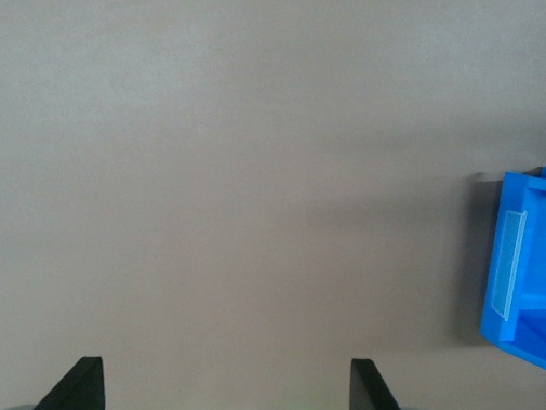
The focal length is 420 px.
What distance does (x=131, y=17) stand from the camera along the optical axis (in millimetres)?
551

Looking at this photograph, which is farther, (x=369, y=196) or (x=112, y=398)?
(x=112, y=398)

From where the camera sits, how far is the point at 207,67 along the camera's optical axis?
565 millimetres

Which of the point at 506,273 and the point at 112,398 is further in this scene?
the point at 112,398

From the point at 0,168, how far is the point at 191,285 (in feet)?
1.08

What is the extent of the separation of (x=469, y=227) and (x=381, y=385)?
1.802ft

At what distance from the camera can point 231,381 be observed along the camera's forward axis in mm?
677

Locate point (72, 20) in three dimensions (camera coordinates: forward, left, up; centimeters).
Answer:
(55.1, 26.4, 24.4)

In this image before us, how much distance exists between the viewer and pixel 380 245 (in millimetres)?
622

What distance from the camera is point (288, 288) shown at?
0.64 m

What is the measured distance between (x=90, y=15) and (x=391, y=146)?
1.440 ft

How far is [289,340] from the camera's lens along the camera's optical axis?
0.66 m

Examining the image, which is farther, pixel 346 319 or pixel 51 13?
pixel 346 319

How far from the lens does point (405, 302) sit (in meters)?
0.64

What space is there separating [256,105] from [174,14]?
156 millimetres

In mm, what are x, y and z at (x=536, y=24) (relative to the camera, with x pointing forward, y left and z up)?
(553, -332, 227)

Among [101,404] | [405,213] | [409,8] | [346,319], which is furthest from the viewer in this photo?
[346,319]

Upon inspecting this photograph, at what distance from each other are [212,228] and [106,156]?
184mm

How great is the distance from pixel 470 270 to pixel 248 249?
1.094ft

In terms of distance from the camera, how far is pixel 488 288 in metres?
0.61

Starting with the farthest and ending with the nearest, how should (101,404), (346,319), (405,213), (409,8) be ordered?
(346,319)
(405,213)
(409,8)
(101,404)

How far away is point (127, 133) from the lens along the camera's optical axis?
586 millimetres

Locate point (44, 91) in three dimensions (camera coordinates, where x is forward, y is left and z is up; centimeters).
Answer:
(57.3, 31.6, 15.7)
